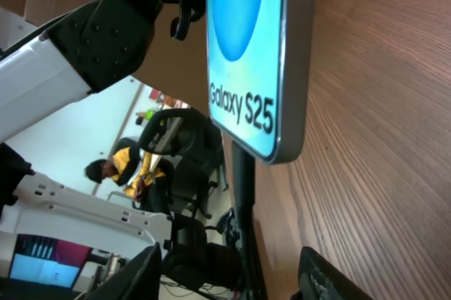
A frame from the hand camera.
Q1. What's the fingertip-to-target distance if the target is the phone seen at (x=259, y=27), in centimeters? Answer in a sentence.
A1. Measured at the fingertips, my distance to the phone seen at (x=259, y=27) is 7.1 cm.

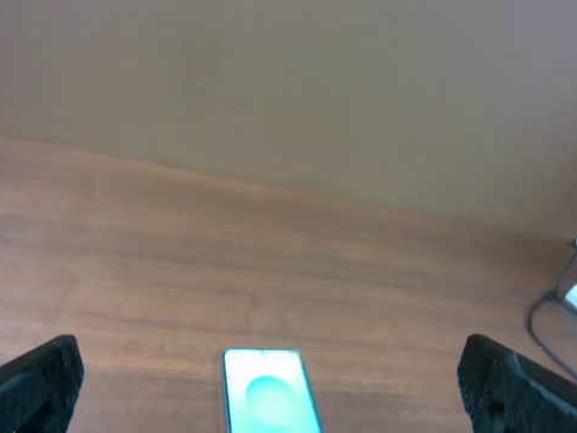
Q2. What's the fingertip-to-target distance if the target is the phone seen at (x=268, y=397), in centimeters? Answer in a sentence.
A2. Measured at the fingertips, my distance to the phone seen at (x=268, y=397) is 23.0 cm.

